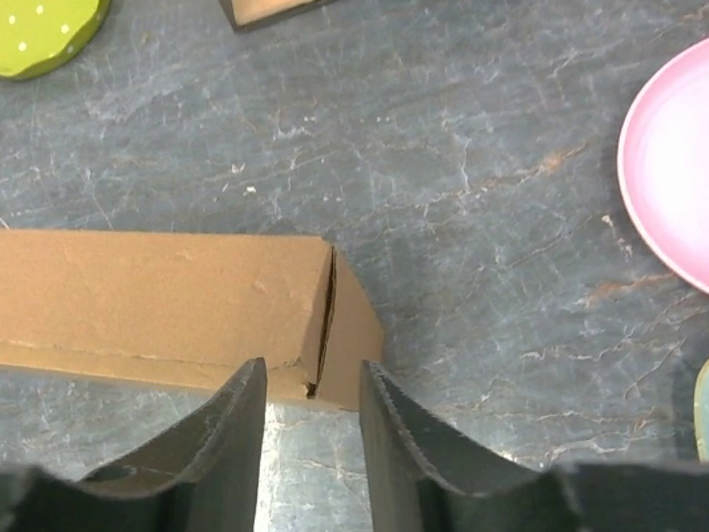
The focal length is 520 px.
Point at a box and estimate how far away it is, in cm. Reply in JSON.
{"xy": [165, 310], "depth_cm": 20.9}
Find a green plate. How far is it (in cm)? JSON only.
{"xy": [8, 27], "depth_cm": 52.5}
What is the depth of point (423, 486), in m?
0.067
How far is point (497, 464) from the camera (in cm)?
7.7
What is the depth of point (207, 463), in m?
0.079
